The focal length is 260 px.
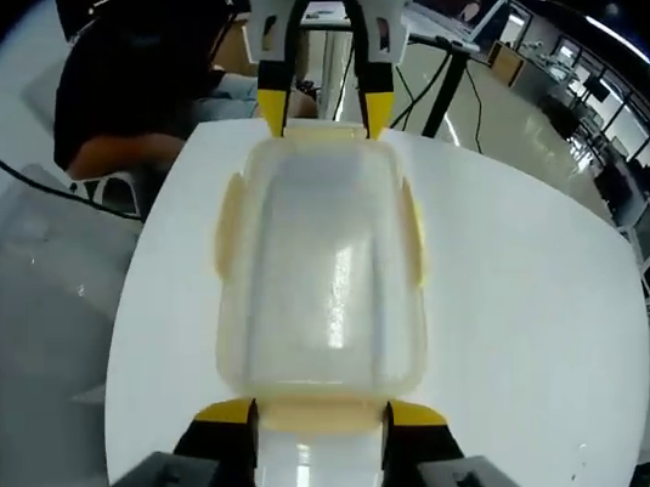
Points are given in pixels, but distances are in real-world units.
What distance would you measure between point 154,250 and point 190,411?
6.23 inches

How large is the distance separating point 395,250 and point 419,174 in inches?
5.87

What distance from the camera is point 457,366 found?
0.610 ft

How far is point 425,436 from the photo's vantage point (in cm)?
6.5

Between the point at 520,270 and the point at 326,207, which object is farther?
the point at 520,270

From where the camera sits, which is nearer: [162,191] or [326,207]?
[326,207]

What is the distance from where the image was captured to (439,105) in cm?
51.0

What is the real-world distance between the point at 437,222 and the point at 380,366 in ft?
0.56

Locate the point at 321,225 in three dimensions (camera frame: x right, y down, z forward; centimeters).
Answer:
(-0.3, -1.4, 19.5)

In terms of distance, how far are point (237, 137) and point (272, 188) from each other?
0.521ft

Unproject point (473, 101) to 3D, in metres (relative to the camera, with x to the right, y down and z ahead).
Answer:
(1.525, -1.539, 2.037)

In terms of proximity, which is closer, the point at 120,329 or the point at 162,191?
the point at 120,329

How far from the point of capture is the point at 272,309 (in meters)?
0.17

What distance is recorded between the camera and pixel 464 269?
0.768 ft

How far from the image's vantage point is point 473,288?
0.22 meters

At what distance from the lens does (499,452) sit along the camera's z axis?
0.461ft

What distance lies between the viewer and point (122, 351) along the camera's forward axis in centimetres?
16.6

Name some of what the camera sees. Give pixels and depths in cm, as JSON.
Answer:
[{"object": "container", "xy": [318, 276], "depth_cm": 18.1}, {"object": "black tripod leg", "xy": [447, 92], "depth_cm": 47.1}, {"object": "counter", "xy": [510, 318], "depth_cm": 21.1}]
